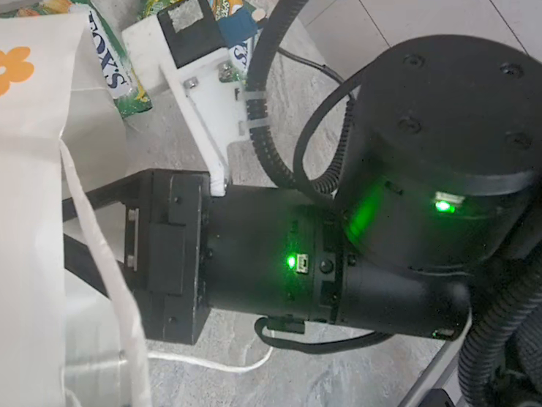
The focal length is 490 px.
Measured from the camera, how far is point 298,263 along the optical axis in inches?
8.35

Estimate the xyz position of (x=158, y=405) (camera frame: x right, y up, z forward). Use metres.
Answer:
(-0.091, -0.147, 0.394)

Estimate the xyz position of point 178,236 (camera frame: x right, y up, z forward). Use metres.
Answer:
(-0.039, -0.013, 0.202)

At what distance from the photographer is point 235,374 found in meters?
0.449

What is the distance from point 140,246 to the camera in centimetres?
20.3

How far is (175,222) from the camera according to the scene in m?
0.204

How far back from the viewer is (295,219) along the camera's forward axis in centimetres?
21.6

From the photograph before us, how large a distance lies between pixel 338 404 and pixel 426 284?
1.120 feet

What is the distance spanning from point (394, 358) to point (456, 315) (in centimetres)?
39.0

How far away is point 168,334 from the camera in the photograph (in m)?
0.207

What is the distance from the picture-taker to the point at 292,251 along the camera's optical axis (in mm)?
212

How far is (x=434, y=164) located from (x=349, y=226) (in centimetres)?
4.8

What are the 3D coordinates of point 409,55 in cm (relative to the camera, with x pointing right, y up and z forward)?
(4.4, 4.7, 17.8)

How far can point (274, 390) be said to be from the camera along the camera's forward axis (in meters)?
0.470

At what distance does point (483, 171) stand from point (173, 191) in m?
0.109

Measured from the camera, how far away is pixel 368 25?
717mm
